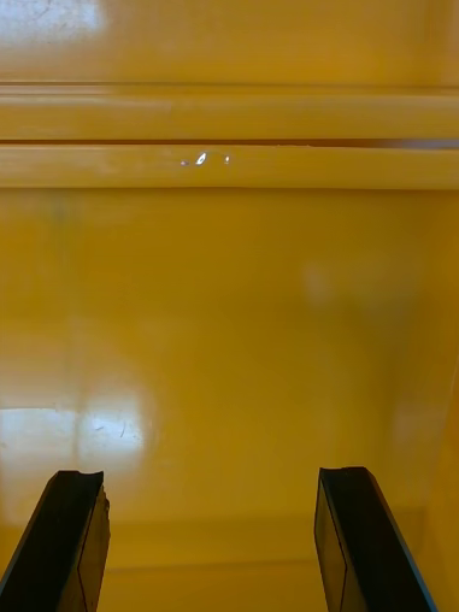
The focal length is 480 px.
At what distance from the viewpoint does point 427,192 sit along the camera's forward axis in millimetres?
243

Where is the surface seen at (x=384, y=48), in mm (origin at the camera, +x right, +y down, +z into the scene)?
(72, -120, 211)

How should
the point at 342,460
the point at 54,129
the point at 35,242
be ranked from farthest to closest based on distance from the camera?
the point at 342,460 → the point at 35,242 → the point at 54,129

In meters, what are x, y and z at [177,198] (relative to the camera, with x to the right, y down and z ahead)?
(-0.026, -0.054, 0.232)

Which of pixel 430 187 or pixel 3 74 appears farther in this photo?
pixel 3 74

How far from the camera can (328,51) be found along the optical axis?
0.686ft

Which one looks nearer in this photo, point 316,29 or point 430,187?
point 430,187

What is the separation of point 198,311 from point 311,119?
12.9 cm

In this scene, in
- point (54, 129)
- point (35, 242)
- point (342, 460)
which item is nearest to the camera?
point (54, 129)

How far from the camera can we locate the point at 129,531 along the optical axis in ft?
1.060

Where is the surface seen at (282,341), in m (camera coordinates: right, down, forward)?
(0.030, 0.020, 0.273)

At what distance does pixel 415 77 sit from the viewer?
218 mm

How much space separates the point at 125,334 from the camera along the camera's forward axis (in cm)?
26.2

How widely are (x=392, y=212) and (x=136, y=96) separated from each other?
0.490 ft

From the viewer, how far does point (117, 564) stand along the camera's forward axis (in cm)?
33.4

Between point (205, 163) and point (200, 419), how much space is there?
0.569 feet

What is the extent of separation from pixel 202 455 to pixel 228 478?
0.025 meters

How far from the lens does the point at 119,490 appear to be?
1.010ft

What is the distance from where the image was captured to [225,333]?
26.7 centimetres

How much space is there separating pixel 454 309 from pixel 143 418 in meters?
0.192

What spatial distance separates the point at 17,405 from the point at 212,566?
179 mm

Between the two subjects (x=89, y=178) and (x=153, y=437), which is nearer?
(x=89, y=178)

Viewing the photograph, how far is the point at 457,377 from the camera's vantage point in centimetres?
29.4
